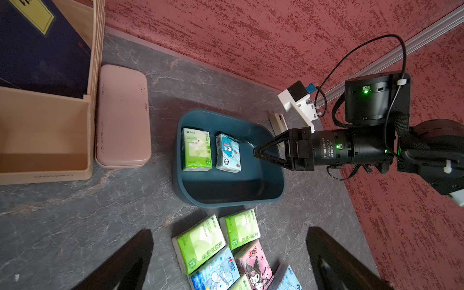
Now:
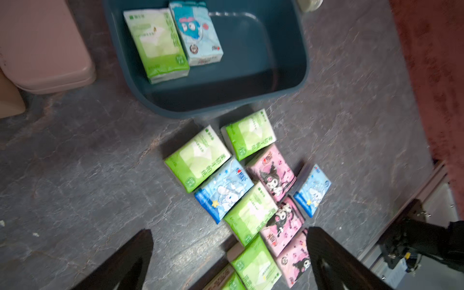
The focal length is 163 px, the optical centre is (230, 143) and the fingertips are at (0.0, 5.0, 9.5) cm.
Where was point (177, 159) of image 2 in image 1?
[187, 239]
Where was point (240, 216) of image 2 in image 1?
out of view
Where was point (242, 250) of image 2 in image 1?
out of view
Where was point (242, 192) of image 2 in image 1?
[230, 283]
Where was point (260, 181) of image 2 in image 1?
[245, 274]
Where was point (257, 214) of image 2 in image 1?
out of view
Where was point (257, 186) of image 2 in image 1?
[243, 279]
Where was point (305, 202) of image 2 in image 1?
out of view
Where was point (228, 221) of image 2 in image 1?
out of view
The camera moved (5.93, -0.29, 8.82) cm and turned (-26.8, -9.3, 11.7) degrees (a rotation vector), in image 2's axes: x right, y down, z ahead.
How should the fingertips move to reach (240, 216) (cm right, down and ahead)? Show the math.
In image 1: out of view, so can't triangulate
Depth ≈ 22.4 cm
Right of the camera ≈ 1.4 cm
Down from the camera ≈ 9.4 cm
From the fingertips = (right, down, depth) − fingertips = (1.4, 9.4, 22.4) − (0.0, 5.0, 9.5) = (1.4, 4.4, 12.9) cm
Would the fingertips close on that exact spot? no
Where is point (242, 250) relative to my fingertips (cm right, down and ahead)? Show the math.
In image 1: out of view, so can't triangulate
Depth ≈ 22.5 cm
Right of the camera ≈ 1.6 cm
Down from the camera ≈ 13.8 cm
From the fingertips = (right, down, depth) − fingertips = (1.6, 13.8, 22.5) − (0.0, 5.0, 9.5) = (1.6, 8.8, 13.0) cm
Would the fingertips close on that exact spot? no
